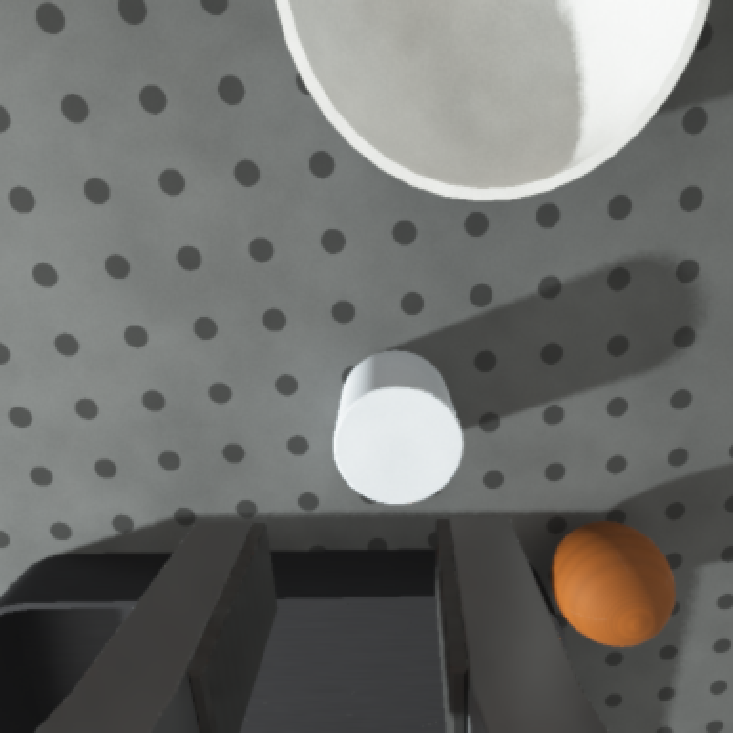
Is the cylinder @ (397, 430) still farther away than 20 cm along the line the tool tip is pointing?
Nope
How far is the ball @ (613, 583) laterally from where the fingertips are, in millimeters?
78 mm right
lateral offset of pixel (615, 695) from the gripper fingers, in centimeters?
10.5 cm right
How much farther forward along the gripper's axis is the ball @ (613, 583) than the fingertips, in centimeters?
About 7.5 cm
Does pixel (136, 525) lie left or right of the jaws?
Left
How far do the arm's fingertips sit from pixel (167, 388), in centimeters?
About 13.1 cm
